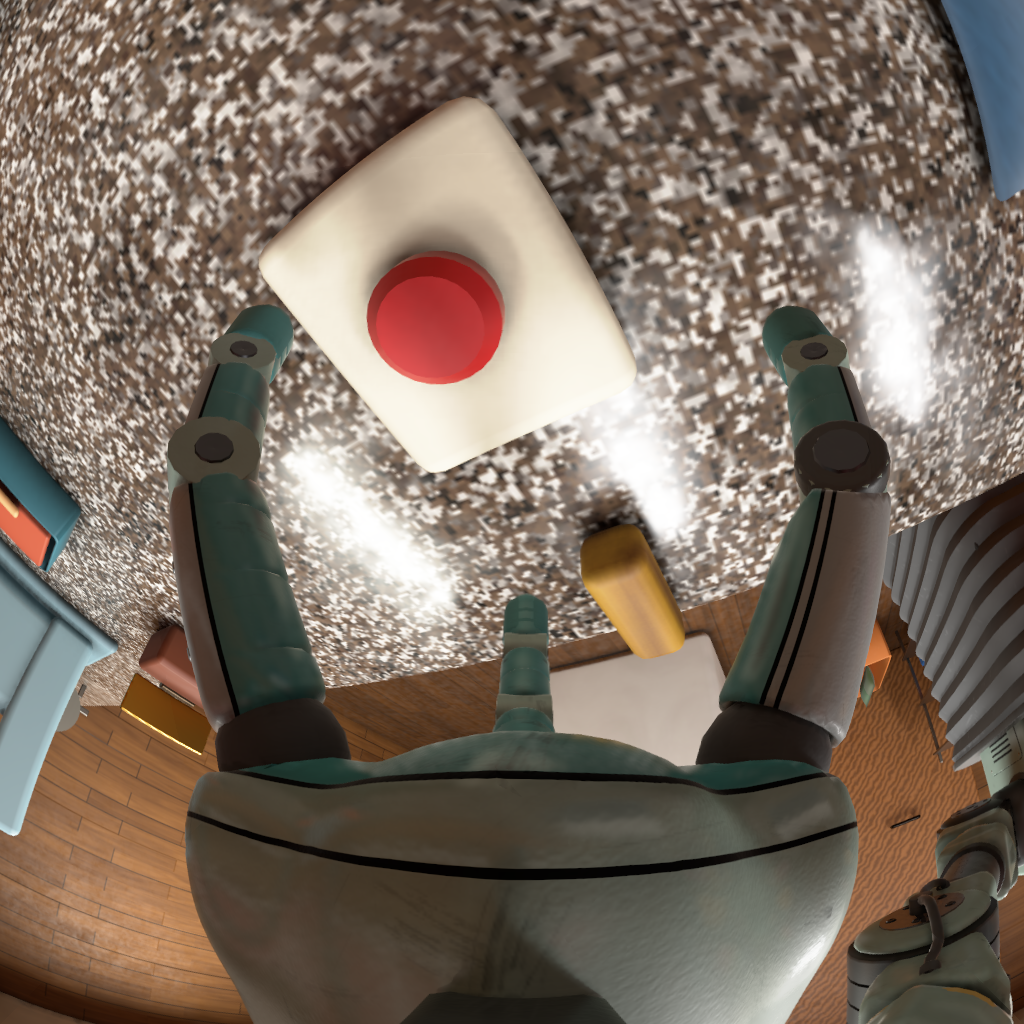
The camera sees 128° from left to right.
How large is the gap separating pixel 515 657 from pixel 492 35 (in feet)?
0.72

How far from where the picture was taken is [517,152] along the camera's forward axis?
0.11 metres

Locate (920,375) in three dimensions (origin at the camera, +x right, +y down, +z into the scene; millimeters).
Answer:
(205, -68, 158)

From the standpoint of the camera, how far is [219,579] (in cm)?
5.4

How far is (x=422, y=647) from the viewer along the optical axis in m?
0.35

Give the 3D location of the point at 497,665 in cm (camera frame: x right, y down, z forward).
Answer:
(-7.4, 78.9, 226.3)

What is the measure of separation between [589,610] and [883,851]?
281.0cm

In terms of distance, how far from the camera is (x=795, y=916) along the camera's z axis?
2.5 cm

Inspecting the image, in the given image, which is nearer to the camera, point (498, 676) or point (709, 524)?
point (709, 524)

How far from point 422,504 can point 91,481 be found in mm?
281

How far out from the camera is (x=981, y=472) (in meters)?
0.19

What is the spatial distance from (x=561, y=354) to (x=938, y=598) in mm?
686

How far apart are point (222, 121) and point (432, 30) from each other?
90 mm

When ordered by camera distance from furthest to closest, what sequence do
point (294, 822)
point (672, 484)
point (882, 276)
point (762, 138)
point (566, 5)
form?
1. point (672, 484)
2. point (882, 276)
3. point (762, 138)
4. point (566, 5)
5. point (294, 822)

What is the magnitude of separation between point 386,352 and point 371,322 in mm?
11

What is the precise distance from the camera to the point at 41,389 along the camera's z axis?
0.19 meters

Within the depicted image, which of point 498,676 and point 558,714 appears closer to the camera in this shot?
point 558,714

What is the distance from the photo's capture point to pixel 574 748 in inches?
1.25

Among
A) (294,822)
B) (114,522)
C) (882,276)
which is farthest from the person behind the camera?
(114,522)

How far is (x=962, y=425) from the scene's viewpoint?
0.17 meters

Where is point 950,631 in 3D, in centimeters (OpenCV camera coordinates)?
(62.0, 16.9, 41.9)

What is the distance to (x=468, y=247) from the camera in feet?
0.41
